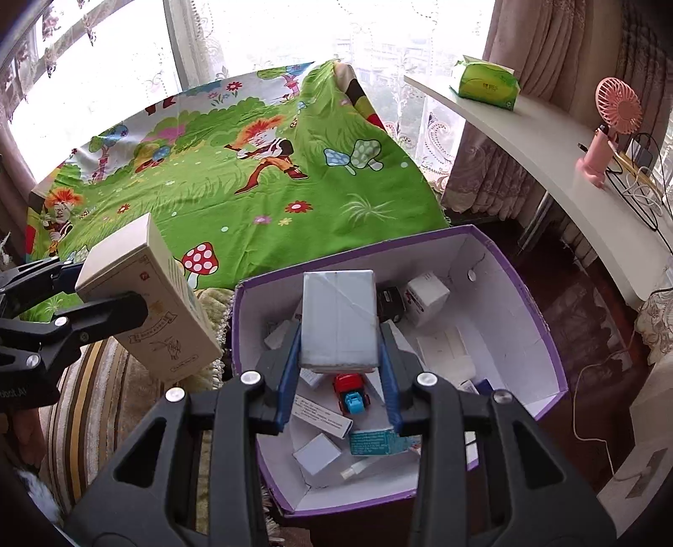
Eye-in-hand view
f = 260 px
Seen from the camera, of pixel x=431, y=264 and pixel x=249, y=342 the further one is pixel x=431, y=264.
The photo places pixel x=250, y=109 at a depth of 20.8 in.
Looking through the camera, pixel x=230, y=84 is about 21.4 in away.
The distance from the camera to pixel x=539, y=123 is 14.6 in.
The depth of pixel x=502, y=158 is 31.6 in.
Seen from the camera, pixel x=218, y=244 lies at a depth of 12.2 in.
